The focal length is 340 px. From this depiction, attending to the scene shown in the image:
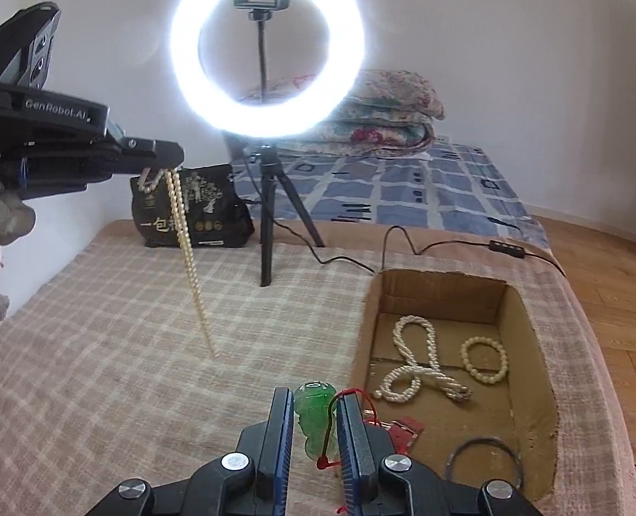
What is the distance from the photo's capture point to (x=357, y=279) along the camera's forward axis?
1.564 feet

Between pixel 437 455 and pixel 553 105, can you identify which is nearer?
pixel 437 455

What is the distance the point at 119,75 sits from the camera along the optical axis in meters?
0.662

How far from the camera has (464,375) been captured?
0.310 meters

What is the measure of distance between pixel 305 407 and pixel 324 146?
1151 millimetres

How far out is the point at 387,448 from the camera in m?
0.076

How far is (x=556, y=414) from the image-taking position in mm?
197

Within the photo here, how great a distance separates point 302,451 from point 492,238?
50.8 cm

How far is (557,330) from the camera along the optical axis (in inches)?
13.82

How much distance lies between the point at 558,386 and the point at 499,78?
4.899 feet

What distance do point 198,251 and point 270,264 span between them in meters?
0.172

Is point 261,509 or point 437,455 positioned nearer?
point 261,509

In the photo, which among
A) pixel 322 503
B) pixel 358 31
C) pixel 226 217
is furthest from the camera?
pixel 226 217

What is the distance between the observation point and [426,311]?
1.270ft

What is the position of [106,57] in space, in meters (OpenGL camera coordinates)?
(-0.505, 0.523, -0.602)

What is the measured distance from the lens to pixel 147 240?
615 millimetres

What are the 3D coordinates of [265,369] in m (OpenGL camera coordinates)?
(-0.056, -0.118, -0.341)

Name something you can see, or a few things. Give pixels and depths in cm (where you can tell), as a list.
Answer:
- ring light [266, 59]
- beaded bracelet [485, 359]
- looped pearl necklace [416, 362]
- green jade pendant [315, 414]: 11.0 cm
- small tripod [272, 225]: 48.6 cm
- black printed bag [192, 214]
